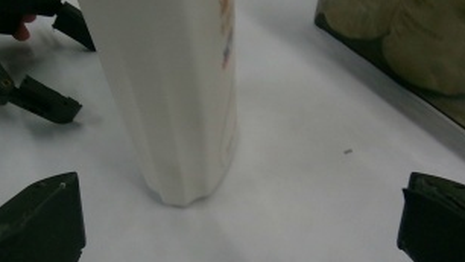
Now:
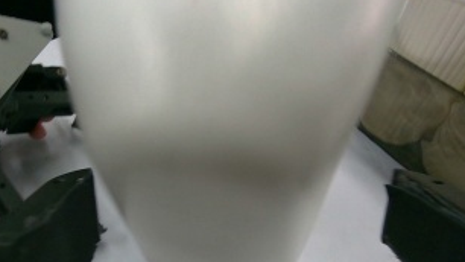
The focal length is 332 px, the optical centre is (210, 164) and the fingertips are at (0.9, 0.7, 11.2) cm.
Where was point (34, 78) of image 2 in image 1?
out of view
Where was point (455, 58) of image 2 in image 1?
out of view
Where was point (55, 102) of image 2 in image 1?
out of view
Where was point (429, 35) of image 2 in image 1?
out of view
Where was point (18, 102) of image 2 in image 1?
out of view
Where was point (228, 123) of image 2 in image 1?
out of view
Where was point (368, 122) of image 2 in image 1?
[333, 20]
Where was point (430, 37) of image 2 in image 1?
out of view
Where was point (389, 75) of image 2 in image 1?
out of view
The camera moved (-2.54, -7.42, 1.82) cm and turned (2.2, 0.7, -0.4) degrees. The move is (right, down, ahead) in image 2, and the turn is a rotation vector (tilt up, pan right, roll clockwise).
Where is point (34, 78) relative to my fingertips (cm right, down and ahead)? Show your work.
In image 1: out of view, so can't triangulate
Estimated depth: about 22.4 cm
Right of the camera = (x - centre x) * depth / focal length = (34 - 210) * 22.4 / 332 = -11.9 cm
Down from the camera = (y - centre y) * depth / focal length = (78 - 164) * 22.4 / 332 = -5.8 cm
Offset = (right, down, depth) - fingertips = (-11.9, -5.8, 22.4) - (0.9, 0.7, 11.2) = (-12.8, -6.5, 11.2) cm
Is that point where the fingertips would close? no
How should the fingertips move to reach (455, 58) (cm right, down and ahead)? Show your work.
In image 1: out of view, so can't triangulate
Estimated depth: about 19.1 cm
Right of the camera: about 14.3 cm
Down from the camera: about -6.1 cm
Offset = (right, down, depth) - fingertips = (14.3, -6.1, 19.1) - (0.9, 0.7, 11.2) = (13.4, -6.8, 7.9) cm
Is that point where the fingertips would close? no
